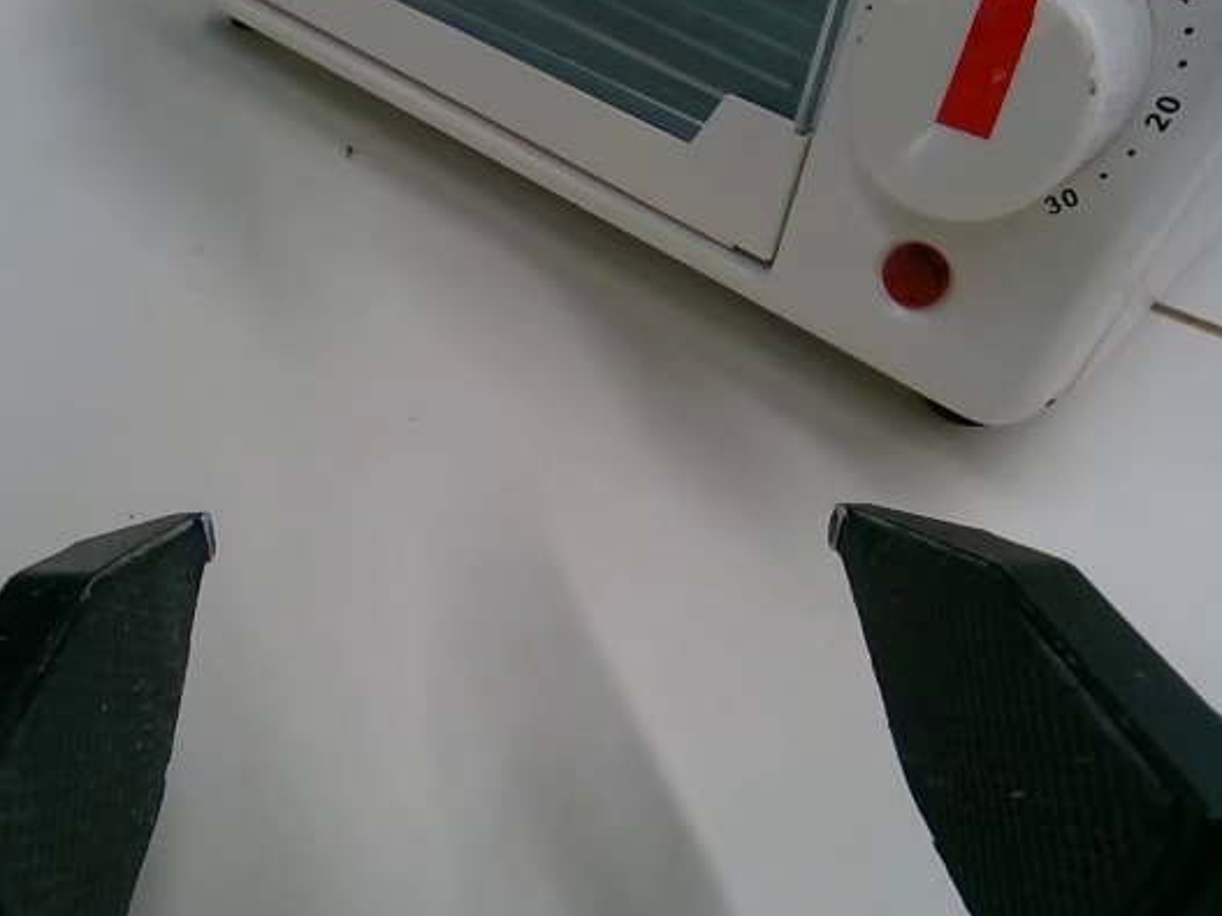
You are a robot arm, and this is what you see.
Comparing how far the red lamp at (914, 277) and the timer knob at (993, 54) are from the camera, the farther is the red lamp.
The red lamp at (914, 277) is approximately 1.2 cm in width.
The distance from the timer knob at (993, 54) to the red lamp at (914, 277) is 4.2 cm.
